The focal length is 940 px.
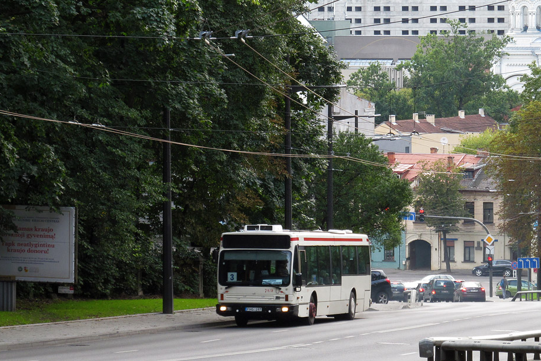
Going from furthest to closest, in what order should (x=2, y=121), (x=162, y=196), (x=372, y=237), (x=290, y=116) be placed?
(x=372, y=237) → (x=290, y=116) → (x=162, y=196) → (x=2, y=121)

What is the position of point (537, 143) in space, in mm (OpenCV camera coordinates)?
(19235, -2663, 67549)

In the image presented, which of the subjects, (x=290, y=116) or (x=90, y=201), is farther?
(x=290, y=116)

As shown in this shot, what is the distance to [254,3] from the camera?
27100 mm

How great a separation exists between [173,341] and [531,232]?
5284 centimetres

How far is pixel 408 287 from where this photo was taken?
62.4 metres

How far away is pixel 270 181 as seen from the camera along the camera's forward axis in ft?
125

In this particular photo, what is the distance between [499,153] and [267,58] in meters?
41.3

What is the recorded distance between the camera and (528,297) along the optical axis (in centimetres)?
5457

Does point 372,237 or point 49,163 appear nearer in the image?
point 49,163

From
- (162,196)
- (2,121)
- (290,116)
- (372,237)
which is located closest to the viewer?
(2,121)

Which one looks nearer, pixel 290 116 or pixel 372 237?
pixel 290 116

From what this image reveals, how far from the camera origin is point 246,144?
3210cm

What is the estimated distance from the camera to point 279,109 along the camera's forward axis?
38.2 m

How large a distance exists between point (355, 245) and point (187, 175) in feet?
21.7

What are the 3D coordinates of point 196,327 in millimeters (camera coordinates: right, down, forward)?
(-1965, 3870, 25081)

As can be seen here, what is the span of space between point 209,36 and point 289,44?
11482 mm

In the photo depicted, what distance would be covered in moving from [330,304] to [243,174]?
21.8 ft

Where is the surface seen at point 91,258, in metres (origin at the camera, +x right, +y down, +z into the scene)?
(-5.89, 2.57, 31.22)

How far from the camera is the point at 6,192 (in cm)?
2281

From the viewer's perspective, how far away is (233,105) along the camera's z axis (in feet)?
102

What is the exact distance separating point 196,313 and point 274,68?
835 cm

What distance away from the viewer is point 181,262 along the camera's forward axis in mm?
37617
